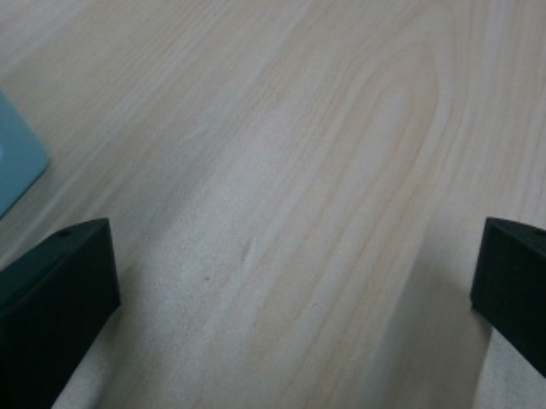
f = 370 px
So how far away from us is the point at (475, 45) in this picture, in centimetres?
~14.4 cm
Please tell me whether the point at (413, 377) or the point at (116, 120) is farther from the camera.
the point at (116, 120)
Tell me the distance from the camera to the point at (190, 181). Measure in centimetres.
~11.2 cm
